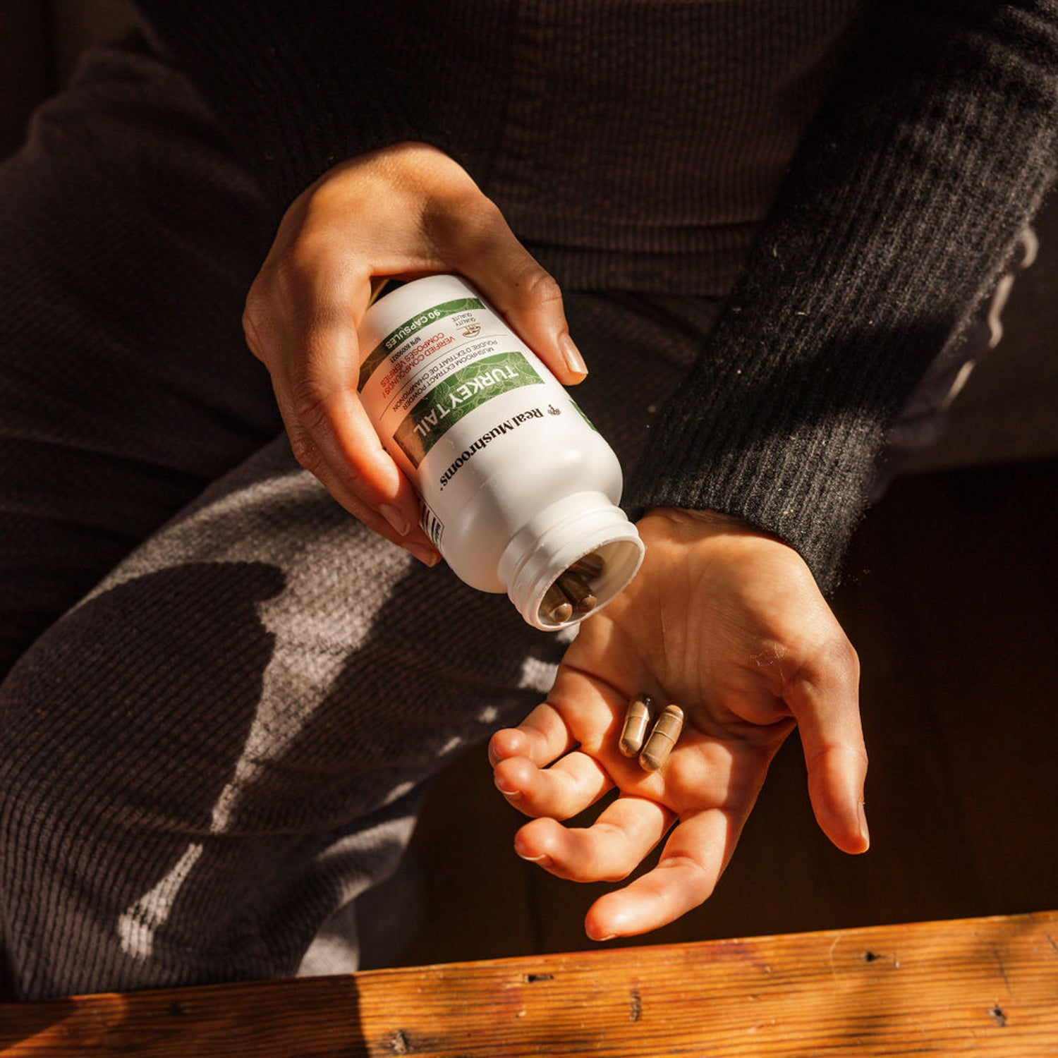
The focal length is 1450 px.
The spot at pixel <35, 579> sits 54 cm from the camera.
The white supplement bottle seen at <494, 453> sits 39 cm from the camera.
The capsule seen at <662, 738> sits 43 cm from the camera.
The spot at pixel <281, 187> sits 49 cm from the camera.
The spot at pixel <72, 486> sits 55 cm from the camera.
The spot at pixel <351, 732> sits 50 cm from the camera.
